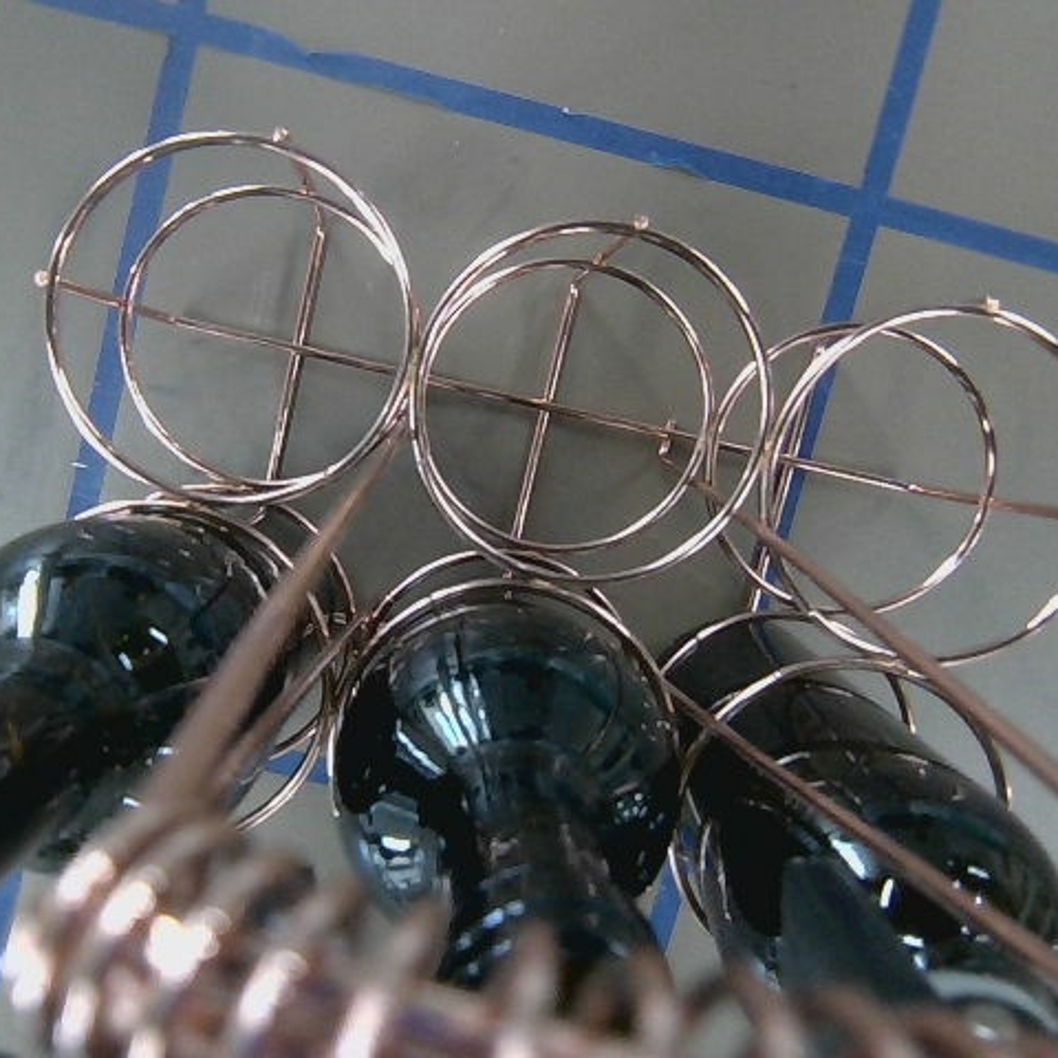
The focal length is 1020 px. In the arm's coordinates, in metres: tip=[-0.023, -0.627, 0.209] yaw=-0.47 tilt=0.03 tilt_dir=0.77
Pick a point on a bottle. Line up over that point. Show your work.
Bottle: pixel (65, 651)
Where the gripper would land: (547, 905)
Gap right in the picture ≈ -0.080 m
Gap up in the picture ≈ 0.038 m
Picture right, in the arm's axes = (cos(yaw), sin(yaw)) = (cos(-0.47), sin(-0.47)) = (0.892, -0.453)
Picture up, in the arm's axes = (-sin(yaw), cos(yaw)) = (0.453, 0.892)
Move = gap right × picture right + gap up × picture up = -0.080 × (0.892, -0.453) + 0.038 × (0.453, 0.892) = (-0.054, 0.070) m
New position = tip + move = (-0.023, -0.627) + (-0.054, 0.070) = (-0.077, -0.557) m
Distance to move = √((-0.054)² + 0.070²) = 0.088 m
Already lined up (within 0.02 m)? 0.088 ≥ 0.02, so no
